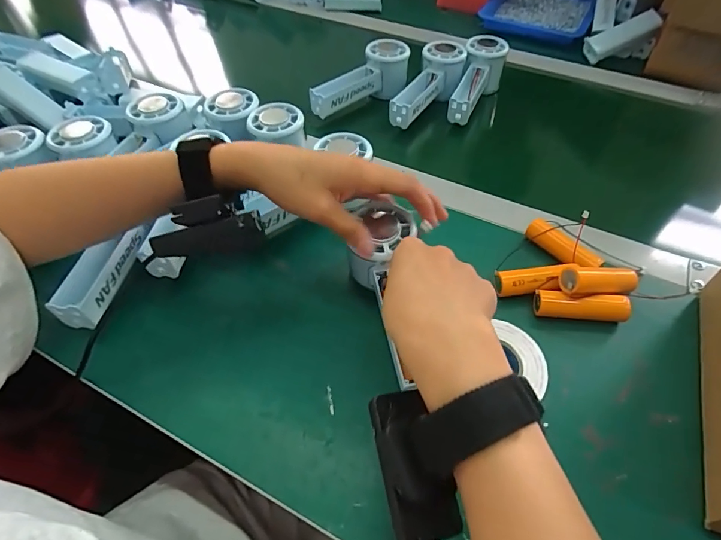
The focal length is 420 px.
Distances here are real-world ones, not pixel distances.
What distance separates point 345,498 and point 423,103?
0.443 metres

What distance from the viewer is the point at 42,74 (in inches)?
20.42

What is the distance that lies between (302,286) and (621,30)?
0.610 m

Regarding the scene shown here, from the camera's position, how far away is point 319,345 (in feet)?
1.145

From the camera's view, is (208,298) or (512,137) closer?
(208,298)

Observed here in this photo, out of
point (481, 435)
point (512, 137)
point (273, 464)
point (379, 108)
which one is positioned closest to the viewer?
point (481, 435)

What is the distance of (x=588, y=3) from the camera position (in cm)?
72.8

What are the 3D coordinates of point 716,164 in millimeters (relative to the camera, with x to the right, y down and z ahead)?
(513, -153, 566)

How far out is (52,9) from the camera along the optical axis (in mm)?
1534

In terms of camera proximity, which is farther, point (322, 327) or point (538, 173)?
point (538, 173)

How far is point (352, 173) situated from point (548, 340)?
205 mm

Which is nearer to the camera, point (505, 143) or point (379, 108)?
point (379, 108)

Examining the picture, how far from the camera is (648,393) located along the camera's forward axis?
11.83 inches

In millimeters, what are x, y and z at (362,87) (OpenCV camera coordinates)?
(4, -234, 533)

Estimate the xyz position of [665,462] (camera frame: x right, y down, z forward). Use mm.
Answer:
(207, 131, 273)

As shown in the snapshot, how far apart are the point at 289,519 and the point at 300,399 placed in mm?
186

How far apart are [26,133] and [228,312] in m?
0.279

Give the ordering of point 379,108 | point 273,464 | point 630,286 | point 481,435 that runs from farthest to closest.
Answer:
point 379,108
point 630,286
point 273,464
point 481,435

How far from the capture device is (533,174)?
0.830 metres

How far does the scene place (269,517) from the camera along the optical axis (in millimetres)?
428

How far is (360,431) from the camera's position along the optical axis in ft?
0.970

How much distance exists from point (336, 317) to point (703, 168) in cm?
60.1

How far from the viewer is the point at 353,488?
0.275 m
